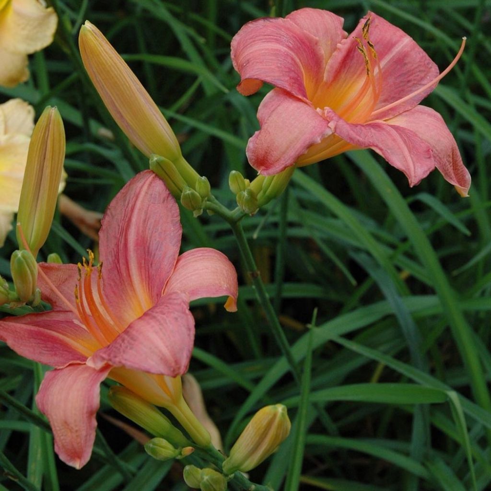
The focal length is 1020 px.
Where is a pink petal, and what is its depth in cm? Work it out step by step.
Position in the image: (139, 245)
Edges: (125, 323), (149, 170)
Size in pixels = √((149 - 125)² + (323 - 170)²) = 155 px
Actual size ≈ 6.8 cm
Distance from the camera = focal length × actual size / size in pixels = 1020 × 6.8 / 155 = 44.7 cm
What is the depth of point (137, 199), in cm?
44.4
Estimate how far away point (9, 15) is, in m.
0.596
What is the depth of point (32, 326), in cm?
41.7
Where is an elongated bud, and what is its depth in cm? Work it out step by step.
Position in the image: (40, 180)
Edges: (33, 255), (54, 108)
Size in pixels = √((54 - 33)² + (255 - 108)²) = 148 px
Actual size ≈ 6.4 cm
Distance from the camera = focal length × actual size / size in pixels = 1020 × 6.4 / 148 = 44.1 cm
